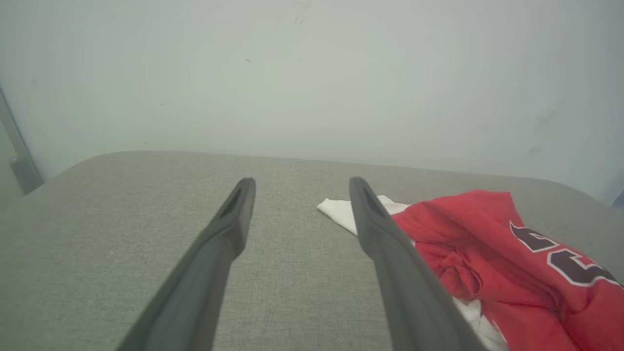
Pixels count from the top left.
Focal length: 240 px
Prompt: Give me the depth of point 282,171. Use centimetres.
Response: 43 cm.

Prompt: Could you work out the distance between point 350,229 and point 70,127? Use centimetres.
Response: 75 cm.

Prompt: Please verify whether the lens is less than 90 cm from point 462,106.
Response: Yes.

